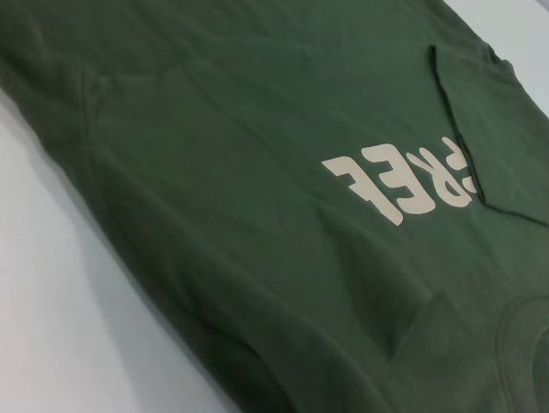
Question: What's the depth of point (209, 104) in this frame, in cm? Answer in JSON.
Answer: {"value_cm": 32.0}

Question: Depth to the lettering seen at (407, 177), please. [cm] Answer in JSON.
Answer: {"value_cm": 37.4}

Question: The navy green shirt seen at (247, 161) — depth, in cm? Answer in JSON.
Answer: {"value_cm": 30.5}

